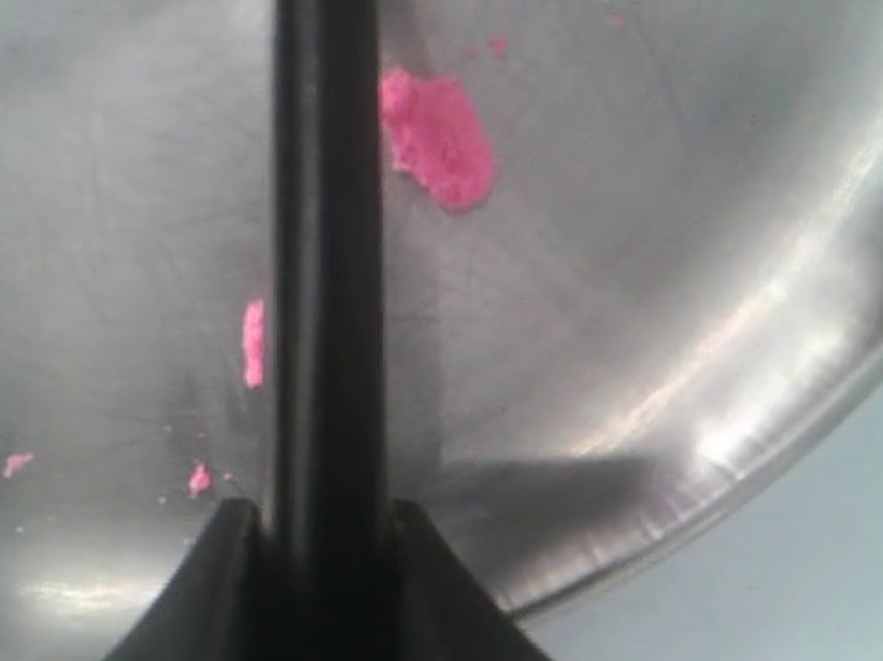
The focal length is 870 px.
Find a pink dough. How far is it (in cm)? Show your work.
Pixel: (429, 116)
Edge pixels: (406, 71), (462, 208)
Size in the image = √((462 − 406)² + (208 − 71)²) = 148 px
True size ≈ 2.1 cm
Distance = focal length × true size / size in the image = 870 × 2.1 / 148 = 12.3 cm
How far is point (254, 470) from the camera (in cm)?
13.9
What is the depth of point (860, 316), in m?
0.13
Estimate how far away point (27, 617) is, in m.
0.14
